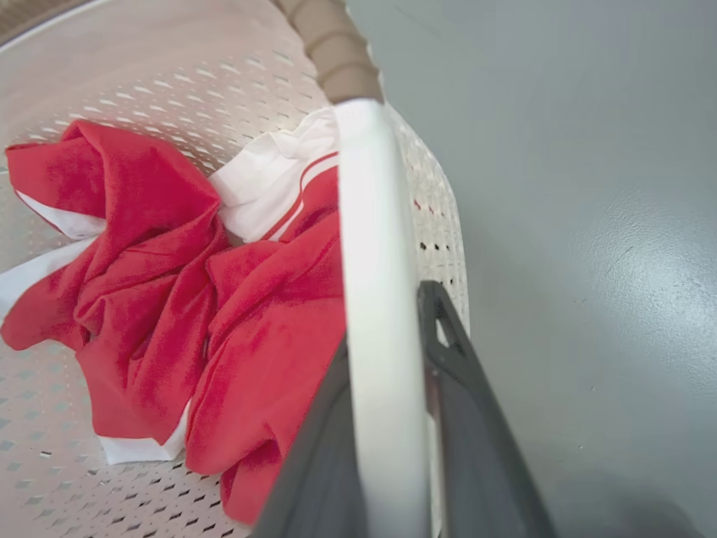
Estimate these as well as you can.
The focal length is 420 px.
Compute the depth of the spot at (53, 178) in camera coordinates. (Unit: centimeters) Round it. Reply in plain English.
Somewhere near 21 cm.
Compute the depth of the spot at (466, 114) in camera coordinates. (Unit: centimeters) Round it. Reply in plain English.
Somewhere near 21 cm.
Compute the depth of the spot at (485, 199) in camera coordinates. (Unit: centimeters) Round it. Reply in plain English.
Somewhere near 21 cm.
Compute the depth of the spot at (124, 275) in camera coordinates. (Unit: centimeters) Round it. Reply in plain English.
Somewhere near 22 cm.
